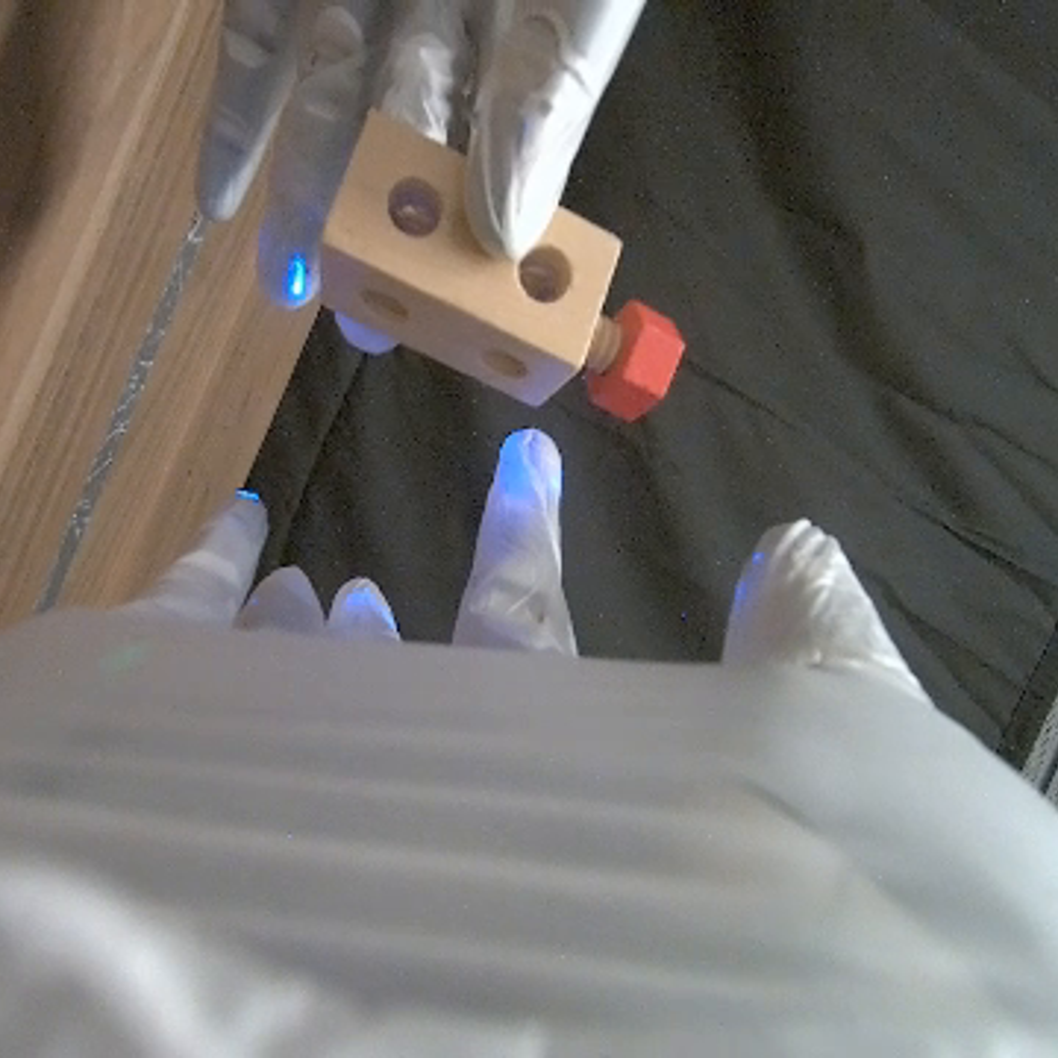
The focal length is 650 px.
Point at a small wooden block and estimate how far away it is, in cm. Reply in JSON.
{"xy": [418, 283], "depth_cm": 13.9}
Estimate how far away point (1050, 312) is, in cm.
65.9
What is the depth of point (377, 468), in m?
0.627
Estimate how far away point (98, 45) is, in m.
0.231
